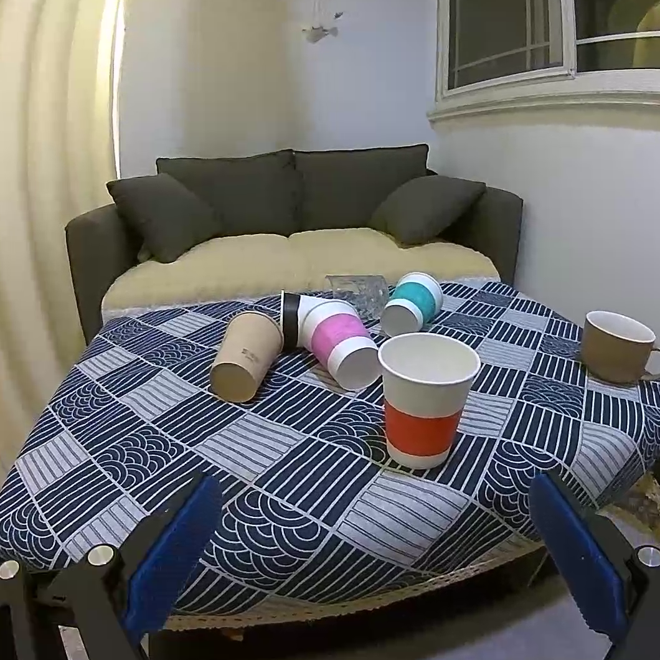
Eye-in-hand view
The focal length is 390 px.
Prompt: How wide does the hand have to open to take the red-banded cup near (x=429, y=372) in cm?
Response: 5.9 cm or so.

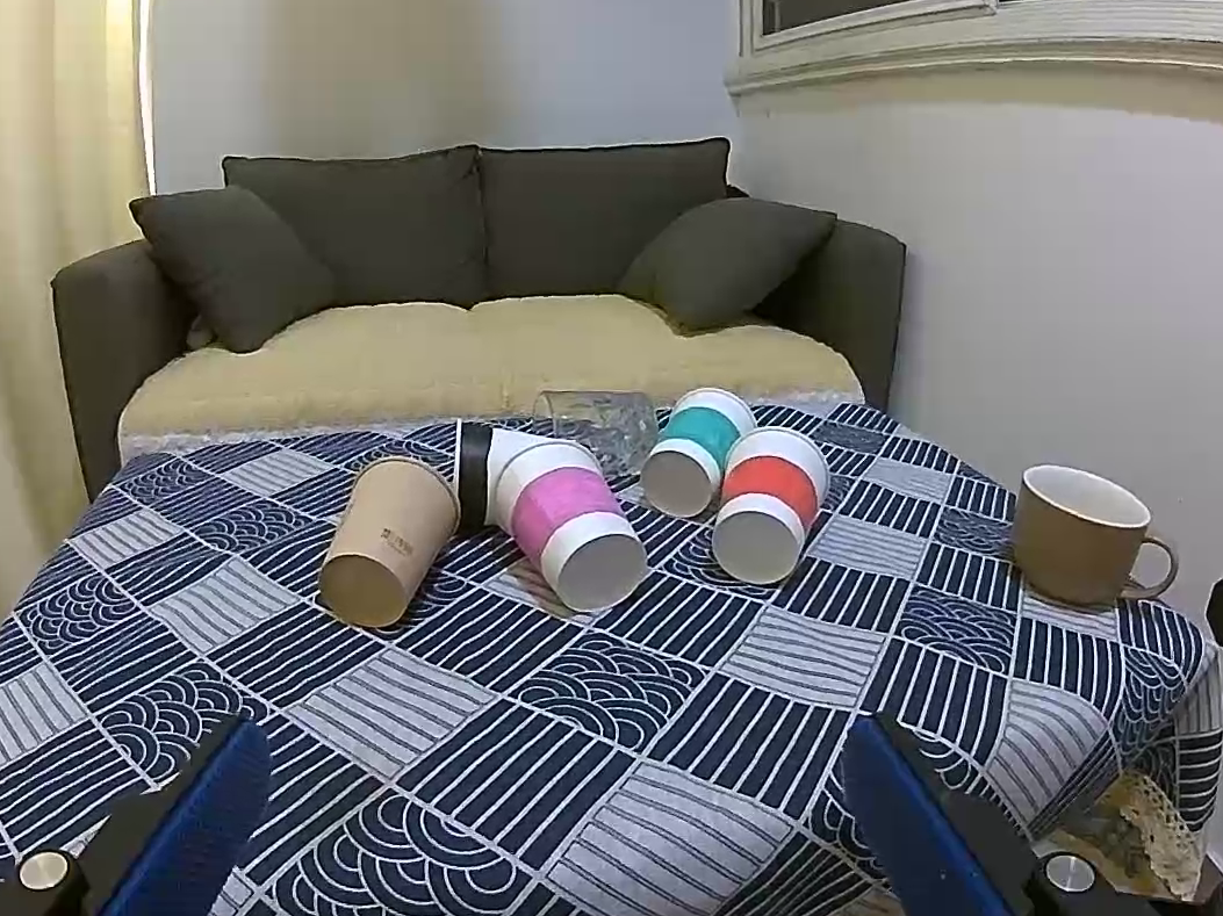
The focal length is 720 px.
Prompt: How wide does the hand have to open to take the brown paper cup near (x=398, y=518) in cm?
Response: 5.6 cm or so.

